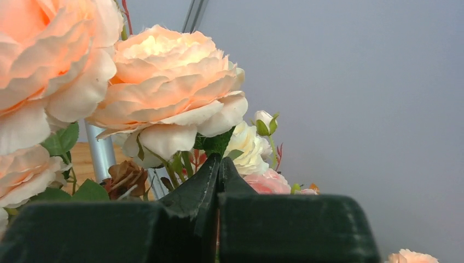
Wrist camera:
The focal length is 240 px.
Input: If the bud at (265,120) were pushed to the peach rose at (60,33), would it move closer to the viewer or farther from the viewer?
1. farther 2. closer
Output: 2
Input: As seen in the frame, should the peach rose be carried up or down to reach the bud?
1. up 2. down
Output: 2
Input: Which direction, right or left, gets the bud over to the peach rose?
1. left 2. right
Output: 1
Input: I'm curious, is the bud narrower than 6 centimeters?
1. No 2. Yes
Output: 2
